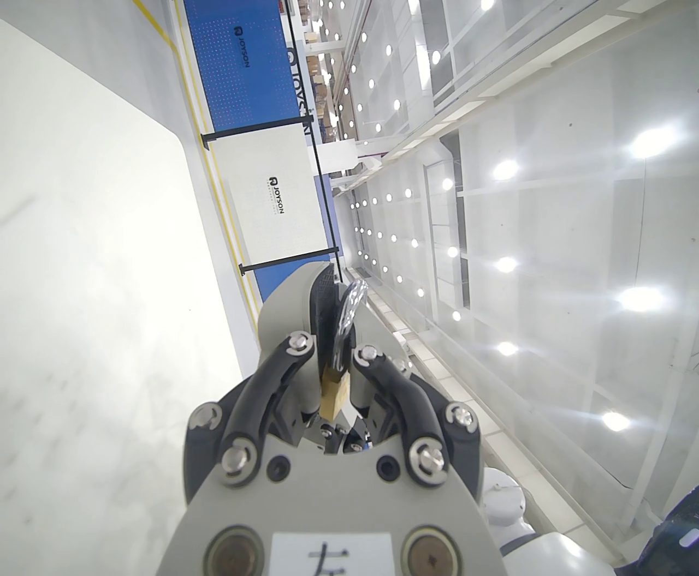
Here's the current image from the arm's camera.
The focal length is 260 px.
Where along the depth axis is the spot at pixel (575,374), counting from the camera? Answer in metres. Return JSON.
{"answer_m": 3.62}
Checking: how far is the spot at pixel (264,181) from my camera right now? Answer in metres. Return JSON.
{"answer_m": 2.72}
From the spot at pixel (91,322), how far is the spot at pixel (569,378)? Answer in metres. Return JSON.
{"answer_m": 5.23}
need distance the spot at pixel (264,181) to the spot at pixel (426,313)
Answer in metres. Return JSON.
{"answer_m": 5.57}
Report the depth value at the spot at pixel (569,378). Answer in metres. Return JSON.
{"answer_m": 3.72}
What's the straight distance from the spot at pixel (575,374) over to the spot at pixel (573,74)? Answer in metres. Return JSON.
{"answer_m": 3.97}
